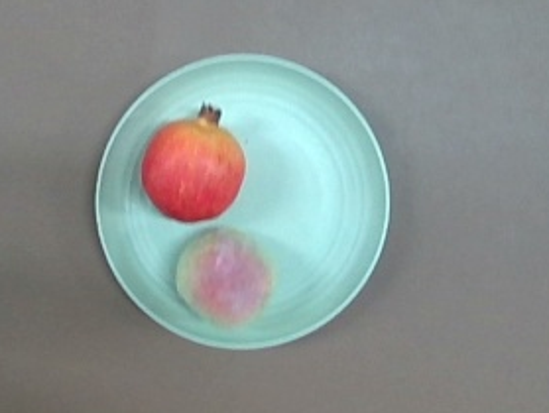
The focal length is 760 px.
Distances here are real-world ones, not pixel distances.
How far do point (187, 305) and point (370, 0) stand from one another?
269 mm

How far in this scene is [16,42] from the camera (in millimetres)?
595

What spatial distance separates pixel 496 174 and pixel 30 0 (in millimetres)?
386

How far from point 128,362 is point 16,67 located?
25.6cm

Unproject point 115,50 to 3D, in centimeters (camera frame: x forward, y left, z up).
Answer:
(59.7, 12.5, 12.1)

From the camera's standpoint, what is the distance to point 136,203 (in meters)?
0.604

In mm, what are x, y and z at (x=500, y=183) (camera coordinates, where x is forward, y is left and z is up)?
(614, -174, 16)

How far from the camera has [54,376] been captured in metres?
0.626

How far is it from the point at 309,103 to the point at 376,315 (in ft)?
0.587

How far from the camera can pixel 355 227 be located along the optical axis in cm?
60.8

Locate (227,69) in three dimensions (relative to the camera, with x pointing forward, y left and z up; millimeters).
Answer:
(591, 37, 103)

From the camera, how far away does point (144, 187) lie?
561 mm

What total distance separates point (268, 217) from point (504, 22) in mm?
229

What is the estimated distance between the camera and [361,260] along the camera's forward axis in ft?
1.987

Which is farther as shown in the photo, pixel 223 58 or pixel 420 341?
pixel 420 341

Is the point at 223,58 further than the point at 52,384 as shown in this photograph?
No

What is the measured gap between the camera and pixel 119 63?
59.9 centimetres

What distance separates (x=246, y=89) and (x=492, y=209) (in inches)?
8.43

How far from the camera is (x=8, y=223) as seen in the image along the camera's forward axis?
24.05 inches

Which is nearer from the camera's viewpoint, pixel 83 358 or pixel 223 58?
pixel 223 58

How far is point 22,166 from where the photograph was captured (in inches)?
23.86
